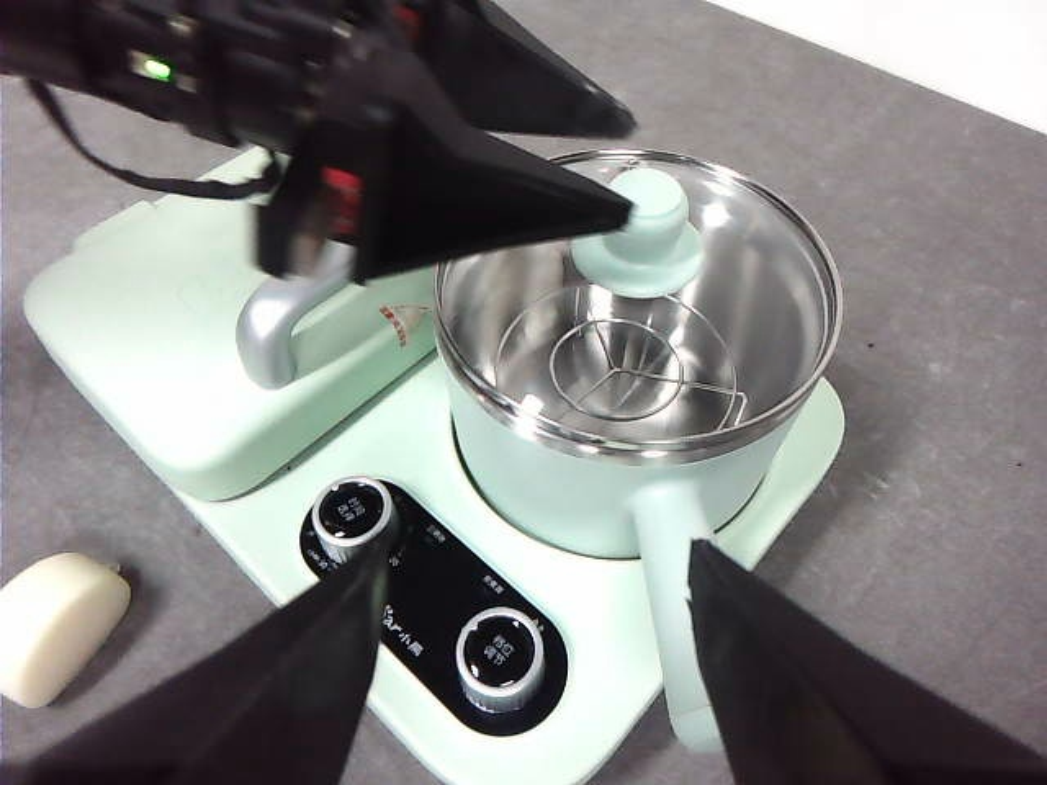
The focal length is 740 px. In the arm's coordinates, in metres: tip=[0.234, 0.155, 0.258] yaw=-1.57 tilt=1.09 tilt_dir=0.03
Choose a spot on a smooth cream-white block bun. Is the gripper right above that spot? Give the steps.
Smooth cream-white block bun: pixel (67, 601)
Spot straight below the gripper: below the picture
Gap right in the picture: about -0.212 m
Gap up in the picture: about 0.083 m
Picture right, in the arm's axes = (cos(yaw), sin(yaw)) = (cos(-1.57), sin(-1.57)) = (0.001, -1.000)
Picture up, in the arm's axes = (-sin(yaw), cos(yaw)) = (1.000, 0.001)
Move = gap right * picture right + gap up * picture up = -0.212 * (0.001, -1.000) + 0.083 * (1.000, 0.001) = (0.083, 0.212) m
Goal = tip + move = (0.234, 0.155) + (0.083, 0.212) = (0.317, 0.367) m
Distance to move = sqrt(0.083^2 + 0.212^2) = 0.228 m
Lined up (within 0.02 m)? 0.228 >= 0.02, so no
